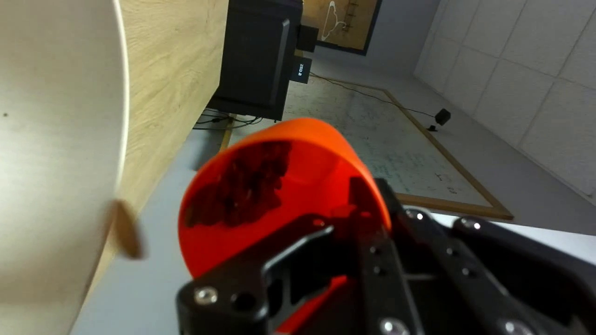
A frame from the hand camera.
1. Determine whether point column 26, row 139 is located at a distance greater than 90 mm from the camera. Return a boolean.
True
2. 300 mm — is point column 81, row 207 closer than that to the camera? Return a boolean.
True
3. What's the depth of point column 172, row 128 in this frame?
541 mm
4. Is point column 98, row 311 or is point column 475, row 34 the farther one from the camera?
Point column 475, row 34
